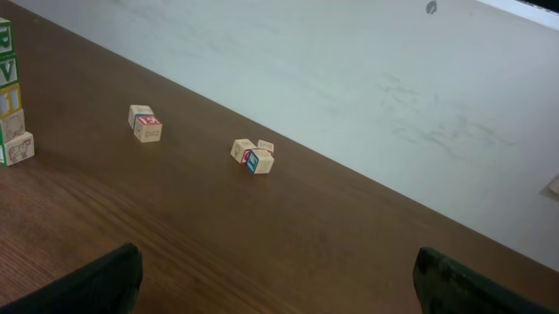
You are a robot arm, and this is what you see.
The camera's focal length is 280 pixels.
fingertips → the pale wooden block near (260, 158) (inches): 14.4
the cube near (148, 129) sideways correction (inches): 7.8 left
remaining stroke from the fingertips to the cube near (148, 129) (inches): 13.1
